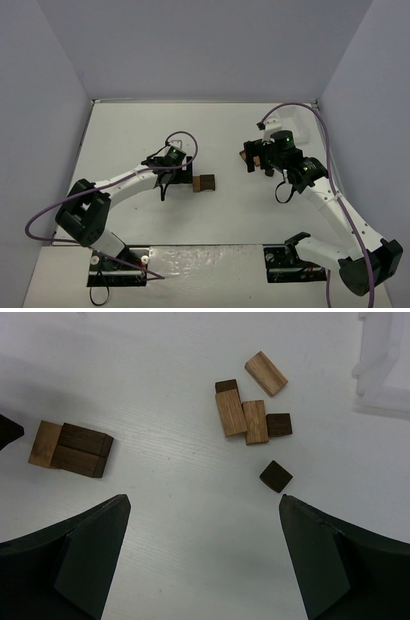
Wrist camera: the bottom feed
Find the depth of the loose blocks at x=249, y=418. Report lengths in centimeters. 34.6
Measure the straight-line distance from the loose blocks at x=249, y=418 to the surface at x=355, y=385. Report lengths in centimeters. 16.7
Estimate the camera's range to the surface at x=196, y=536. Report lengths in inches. 13.7
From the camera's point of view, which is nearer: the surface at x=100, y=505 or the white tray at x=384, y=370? surface at x=100, y=505
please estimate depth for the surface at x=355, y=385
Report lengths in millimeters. 364
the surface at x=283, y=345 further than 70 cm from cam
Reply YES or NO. NO
